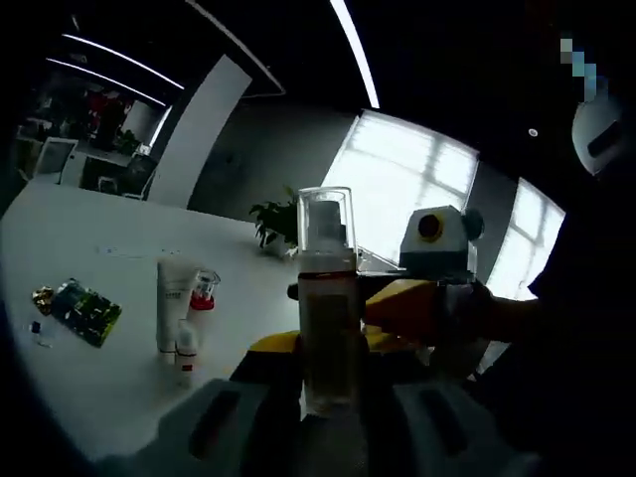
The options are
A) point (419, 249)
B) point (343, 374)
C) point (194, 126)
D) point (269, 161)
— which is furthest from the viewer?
point (269, 161)

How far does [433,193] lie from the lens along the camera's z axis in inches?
86.28

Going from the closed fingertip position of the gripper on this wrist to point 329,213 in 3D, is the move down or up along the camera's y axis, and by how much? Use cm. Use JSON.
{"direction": "up", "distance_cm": 6.2}

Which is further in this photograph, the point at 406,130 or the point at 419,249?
the point at 406,130

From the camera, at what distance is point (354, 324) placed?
8.6cm

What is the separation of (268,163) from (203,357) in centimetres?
304.4

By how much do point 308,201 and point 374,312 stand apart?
56mm

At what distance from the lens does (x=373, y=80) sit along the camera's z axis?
1682 millimetres

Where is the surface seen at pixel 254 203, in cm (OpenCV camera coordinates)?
(-99.2, -52.1, 296.4)

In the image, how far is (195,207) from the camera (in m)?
3.37

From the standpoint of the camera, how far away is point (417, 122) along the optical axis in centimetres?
221.0

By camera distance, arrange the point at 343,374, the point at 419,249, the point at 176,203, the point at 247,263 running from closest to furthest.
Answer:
the point at 343,374 < the point at 419,249 < the point at 247,263 < the point at 176,203

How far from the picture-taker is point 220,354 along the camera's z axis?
0.31 m

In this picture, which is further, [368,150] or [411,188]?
[368,150]

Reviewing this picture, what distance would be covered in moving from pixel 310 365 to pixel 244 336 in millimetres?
388

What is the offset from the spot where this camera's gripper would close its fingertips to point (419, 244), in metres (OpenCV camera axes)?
(0.096, -0.044, 0.061)

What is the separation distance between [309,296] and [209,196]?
12.577 ft

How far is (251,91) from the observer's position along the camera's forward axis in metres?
3.16

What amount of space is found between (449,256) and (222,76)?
3308mm

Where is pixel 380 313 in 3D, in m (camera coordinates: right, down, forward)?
(0.024, 0.031, 0.082)

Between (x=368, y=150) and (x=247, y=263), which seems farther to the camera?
(x=368, y=150)

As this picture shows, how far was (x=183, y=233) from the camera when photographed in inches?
29.58

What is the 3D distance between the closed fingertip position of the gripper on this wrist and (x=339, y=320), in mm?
42

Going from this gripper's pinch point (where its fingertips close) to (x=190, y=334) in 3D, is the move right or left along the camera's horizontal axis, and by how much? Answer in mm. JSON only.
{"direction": "left", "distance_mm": 156}

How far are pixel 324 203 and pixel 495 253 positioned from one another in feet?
8.83

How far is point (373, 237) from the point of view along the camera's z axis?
2438 mm

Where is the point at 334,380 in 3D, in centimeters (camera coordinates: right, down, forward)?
(0.6, 6.8, 8.5)
